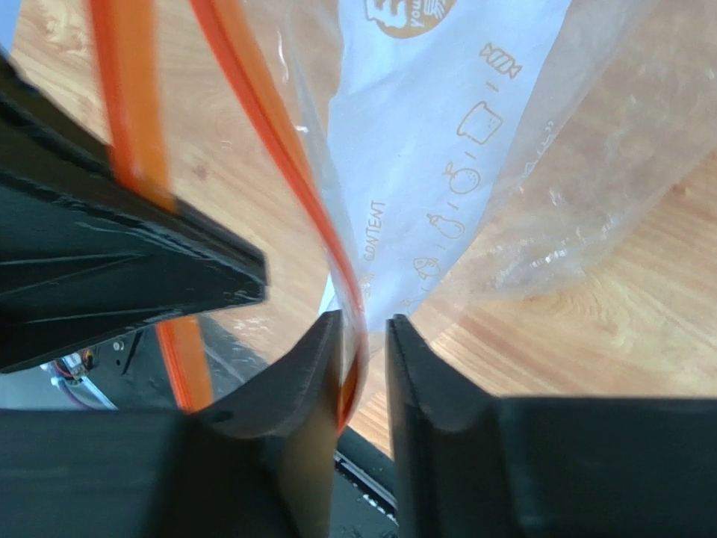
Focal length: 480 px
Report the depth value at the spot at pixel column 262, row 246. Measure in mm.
417mm or so.
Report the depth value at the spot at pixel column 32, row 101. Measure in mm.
111mm or so.
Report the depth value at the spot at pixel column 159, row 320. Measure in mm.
140mm or so.
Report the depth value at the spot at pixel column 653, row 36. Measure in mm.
275mm or so.
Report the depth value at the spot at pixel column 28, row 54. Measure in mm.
559mm or so.
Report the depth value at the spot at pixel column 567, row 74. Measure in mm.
294mm or so.
